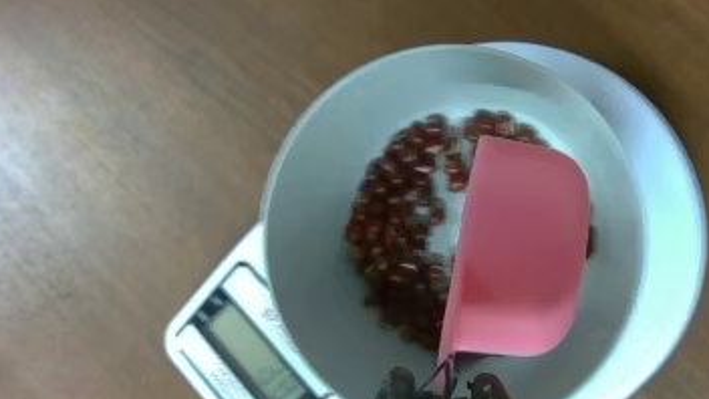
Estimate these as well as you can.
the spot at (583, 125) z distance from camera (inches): 7.6
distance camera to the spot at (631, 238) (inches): 7.2
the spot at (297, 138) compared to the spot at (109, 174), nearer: spot at (297, 138)
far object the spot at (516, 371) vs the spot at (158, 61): spot at (158, 61)
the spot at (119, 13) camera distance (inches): 13.5
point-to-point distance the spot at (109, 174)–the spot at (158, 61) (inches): 2.4
